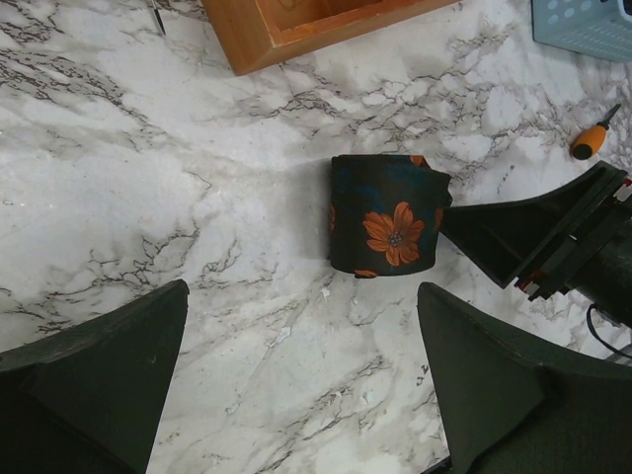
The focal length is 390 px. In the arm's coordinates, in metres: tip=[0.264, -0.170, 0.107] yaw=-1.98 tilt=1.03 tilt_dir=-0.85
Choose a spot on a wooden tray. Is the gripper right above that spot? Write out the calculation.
Wooden tray: at (262, 34)
Spot straight below the gripper: (214, 275)
Gap right in the picture ≈ 0.007 m
Gap up in the picture ≈ 0.123 m
Picture right, in the arm's axes = (cos(yaw), sin(yaw)) = (cos(-1.98), sin(-1.98)) = (-0.398, -0.917)
Picture up, in the arm's axes = (-sin(yaw), cos(yaw)) = (0.917, -0.398)
Move = gap right × picture right + gap up × picture up = 0.007 × (-0.398, -0.917) + 0.123 × (0.917, -0.398) = (0.110, -0.055) m
Target = tip + move = (0.264, -0.170) + (0.110, -0.055) = (0.374, -0.225) m
Length of the move = √(0.110² + (-0.055)²) = 0.123 m
Lined up (within 0.02 m)? 0.123 ≥ 0.02, so no
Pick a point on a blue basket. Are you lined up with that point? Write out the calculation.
Blue basket: at (587, 27)
Spot straight below the gripper: (214, 275)
Gap right in the picture ≈ 0.364 m
Gap up in the picture ≈ 0.239 m
Picture right, in the arm's axes = (cos(yaw), sin(yaw)) = (cos(-1.98), sin(-1.98)) = (-0.398, -0.917)
Picture up, in the arm's axes = (-sin(yaw), cos(yaw)) = (0.917, -0.398)
Move = gap right × picture right + gap up × picture up = 0.364 × (-0.398, -0.917) + 0.239 × (0.917, -0.398) = (0.074, -0.429) m
Target = tip + move = (0.264, -0.170) + (0.074, -0.429) = (0.338, -0.599) m
Length of the move = √(0.074² + (-0.429)²) = 0.435 m
Lined up (within 0.02 m)? 0.435 ≥ 0.02, so no
